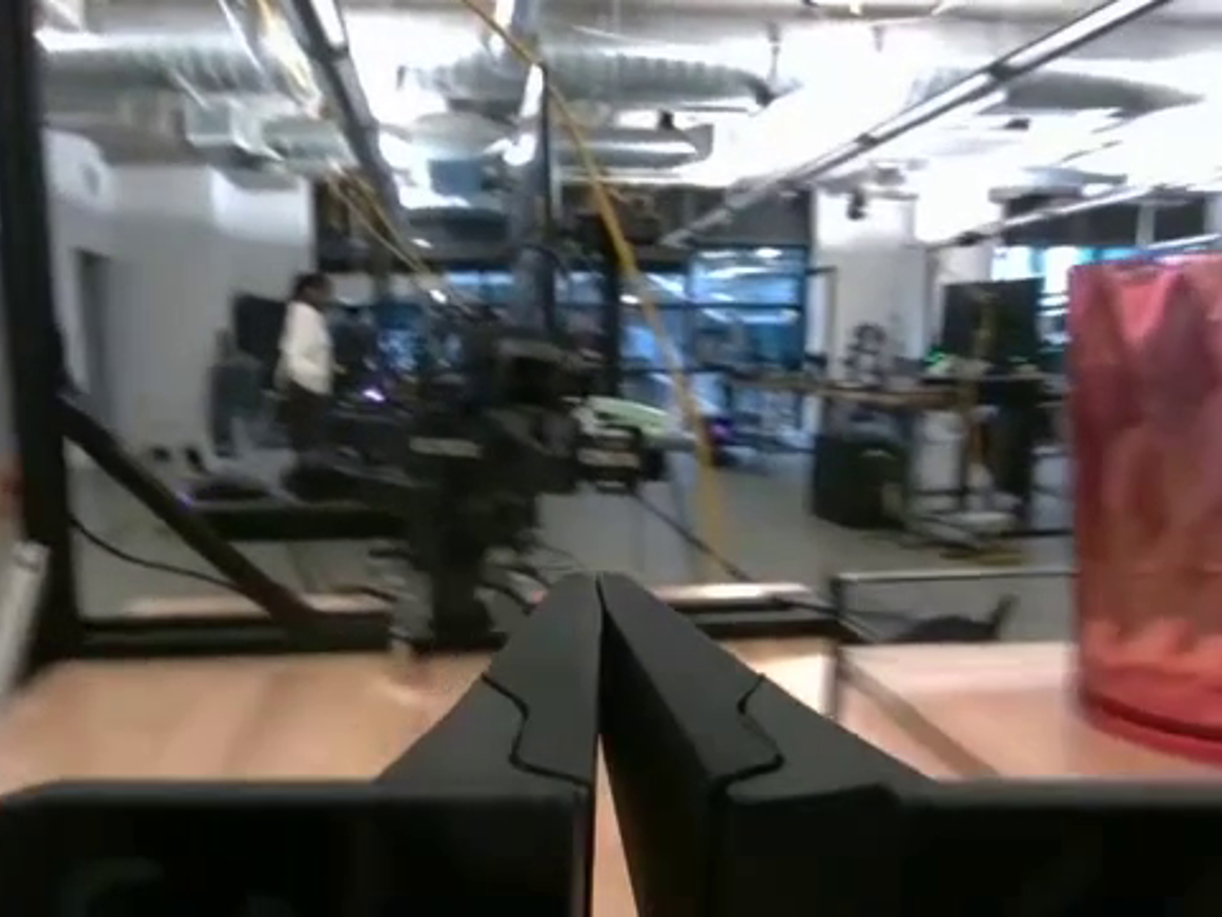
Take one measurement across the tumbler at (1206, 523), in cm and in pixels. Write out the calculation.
Actual size: about 15.5 cm
Edge pixels: (1206, 255), (1206, 757)
Size in the image = 757 - 255 = 502 px
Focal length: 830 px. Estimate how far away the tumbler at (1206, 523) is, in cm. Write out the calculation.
Distance from the camera = focal length * actual size / size in the image = 830 * 15.5 / 502 = 25.6 cm
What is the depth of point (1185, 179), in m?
4.966
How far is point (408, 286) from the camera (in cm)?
555.1
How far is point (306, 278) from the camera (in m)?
5.242
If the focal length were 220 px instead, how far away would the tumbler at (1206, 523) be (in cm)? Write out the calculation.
Distance from the camera = focal length * actual size / size in the image = 220 * 15.5 / 502 = 6.8 cm
